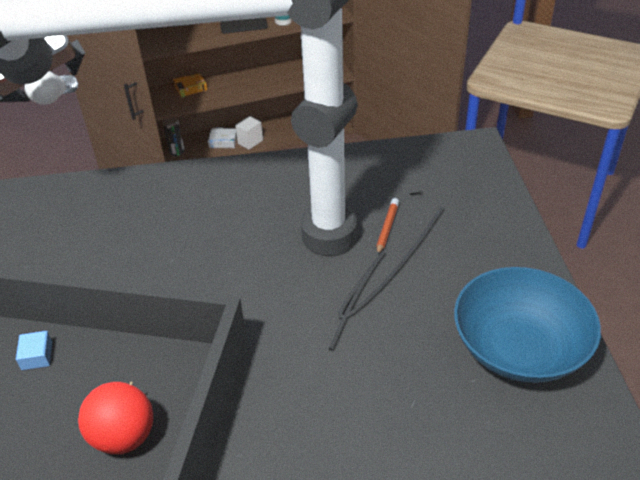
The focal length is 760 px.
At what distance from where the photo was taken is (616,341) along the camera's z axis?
2.005 metres

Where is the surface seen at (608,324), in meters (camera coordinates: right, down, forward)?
(0.780, 0.228, 2.047)

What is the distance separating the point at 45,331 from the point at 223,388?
0.229m

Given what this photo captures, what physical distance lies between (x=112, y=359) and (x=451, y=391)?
38.0cm

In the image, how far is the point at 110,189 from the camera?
108.0cm

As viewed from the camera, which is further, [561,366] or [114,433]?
[561,366]

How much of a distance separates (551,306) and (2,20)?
0.674 meters

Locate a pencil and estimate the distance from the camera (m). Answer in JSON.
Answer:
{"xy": [387, 225], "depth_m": 0.992}

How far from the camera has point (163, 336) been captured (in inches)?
34.55

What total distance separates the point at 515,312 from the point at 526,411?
0.131 m

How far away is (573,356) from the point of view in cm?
82.1

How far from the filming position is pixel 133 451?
773mm

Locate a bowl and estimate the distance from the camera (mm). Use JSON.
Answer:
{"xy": [527, 324], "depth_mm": 872}

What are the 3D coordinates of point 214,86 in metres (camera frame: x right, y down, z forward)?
(-0.354, -0.515, 2.541)

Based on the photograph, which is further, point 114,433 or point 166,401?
point 166,401

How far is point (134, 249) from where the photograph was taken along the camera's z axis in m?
0.990

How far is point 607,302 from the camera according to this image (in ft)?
6.899

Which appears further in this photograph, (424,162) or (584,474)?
(424,162)

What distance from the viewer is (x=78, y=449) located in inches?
30.58
